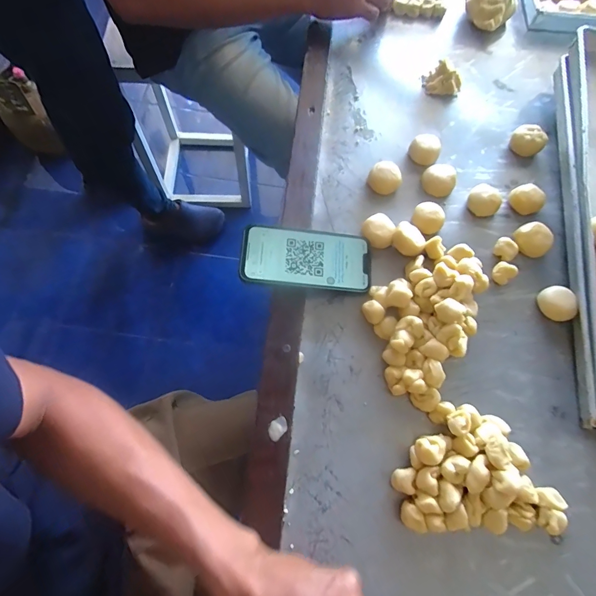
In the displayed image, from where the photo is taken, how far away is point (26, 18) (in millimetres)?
566

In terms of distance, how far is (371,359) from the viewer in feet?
1.307

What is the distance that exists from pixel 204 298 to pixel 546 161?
91.3 centimetres

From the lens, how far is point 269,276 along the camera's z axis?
1.330 ft

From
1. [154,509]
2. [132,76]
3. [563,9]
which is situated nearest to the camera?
[154,509]

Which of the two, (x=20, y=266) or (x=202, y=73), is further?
(x=20, y=266)

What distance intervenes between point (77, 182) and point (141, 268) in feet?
1.318

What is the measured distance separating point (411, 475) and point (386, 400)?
2.81 inches

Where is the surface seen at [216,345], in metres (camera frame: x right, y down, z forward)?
(-0.237, 0.137, 1.078)

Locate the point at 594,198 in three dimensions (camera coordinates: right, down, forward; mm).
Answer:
(360, -121, 452)

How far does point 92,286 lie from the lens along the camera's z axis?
45.07 inches

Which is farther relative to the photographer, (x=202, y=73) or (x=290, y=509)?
(x=202, y=73)

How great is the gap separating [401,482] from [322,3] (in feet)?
2.067

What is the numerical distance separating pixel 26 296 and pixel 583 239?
1.332 metres

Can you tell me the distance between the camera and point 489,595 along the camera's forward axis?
0.332m

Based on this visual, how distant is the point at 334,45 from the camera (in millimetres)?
552

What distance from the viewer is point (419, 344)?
38.9 cm

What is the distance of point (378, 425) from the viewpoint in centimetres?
37.2

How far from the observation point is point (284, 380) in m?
0.376

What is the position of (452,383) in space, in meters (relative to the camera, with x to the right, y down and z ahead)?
(0.163, 0.090, 0.393)

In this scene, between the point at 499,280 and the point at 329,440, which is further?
the point at 499,280

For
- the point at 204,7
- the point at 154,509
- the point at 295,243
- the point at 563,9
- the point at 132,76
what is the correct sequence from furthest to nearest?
the point at 132,76 > the point at 563,9 > the point at 204,7 > the point at 295,243 > the point at 154,509

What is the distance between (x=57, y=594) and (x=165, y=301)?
874 millimetres
